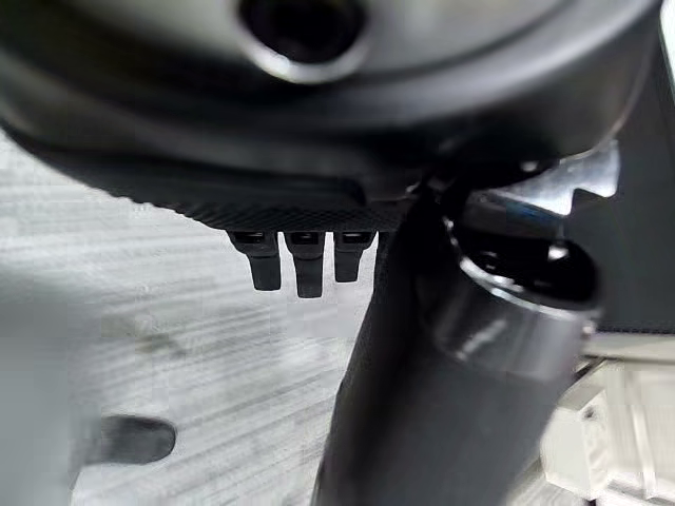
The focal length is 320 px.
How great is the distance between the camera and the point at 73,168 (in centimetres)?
5.9

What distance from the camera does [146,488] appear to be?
514 mm

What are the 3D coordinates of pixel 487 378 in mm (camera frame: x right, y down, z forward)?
(28, 23, 66)

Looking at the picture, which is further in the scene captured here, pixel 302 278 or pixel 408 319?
pixel 302 278

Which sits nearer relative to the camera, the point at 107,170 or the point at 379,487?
the point at 107,170

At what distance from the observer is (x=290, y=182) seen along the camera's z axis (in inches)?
2.48

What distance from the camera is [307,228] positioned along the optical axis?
0.308 feet

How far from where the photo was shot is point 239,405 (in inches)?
23.54

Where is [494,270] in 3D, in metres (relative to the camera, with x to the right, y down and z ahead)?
(0.029, 0.001, 0.065)

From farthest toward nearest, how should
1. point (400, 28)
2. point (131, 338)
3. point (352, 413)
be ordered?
point (131, 338), point (352, 413), point (400, 28)

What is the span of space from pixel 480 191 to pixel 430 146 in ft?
0.051

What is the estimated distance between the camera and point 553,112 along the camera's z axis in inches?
2.14

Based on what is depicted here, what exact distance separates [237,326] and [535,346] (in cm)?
60.9

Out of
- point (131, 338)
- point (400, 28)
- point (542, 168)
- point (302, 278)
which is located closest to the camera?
point (400, 28)

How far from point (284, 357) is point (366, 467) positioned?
59.9cm

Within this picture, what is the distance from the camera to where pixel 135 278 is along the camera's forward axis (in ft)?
1.741

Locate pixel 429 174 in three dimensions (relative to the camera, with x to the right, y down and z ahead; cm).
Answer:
(1.5, -1.8, 6.4)

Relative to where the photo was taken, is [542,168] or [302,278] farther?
[302,278]

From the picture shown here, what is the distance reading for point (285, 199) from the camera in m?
0.069

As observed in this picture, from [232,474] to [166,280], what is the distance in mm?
374

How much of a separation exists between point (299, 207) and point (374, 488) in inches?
2.90

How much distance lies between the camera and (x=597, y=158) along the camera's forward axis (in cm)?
6.4

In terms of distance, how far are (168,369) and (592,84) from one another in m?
0.636
